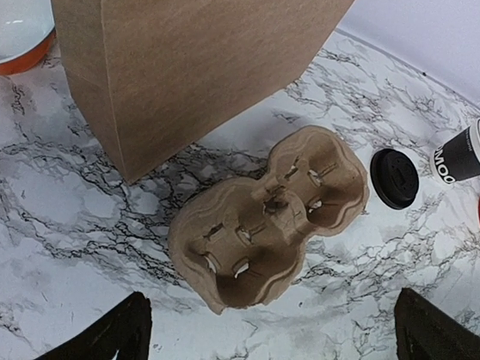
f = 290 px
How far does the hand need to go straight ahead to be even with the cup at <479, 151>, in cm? 25.9 centimeters
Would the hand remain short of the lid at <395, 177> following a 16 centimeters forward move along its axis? yep
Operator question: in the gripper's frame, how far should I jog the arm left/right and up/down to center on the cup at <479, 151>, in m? right by 0.304 meters, down by 0.047 meters
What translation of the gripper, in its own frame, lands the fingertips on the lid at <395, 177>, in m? right by 0.167 meters, down by 0.087 meters, forward by 0.260 meters
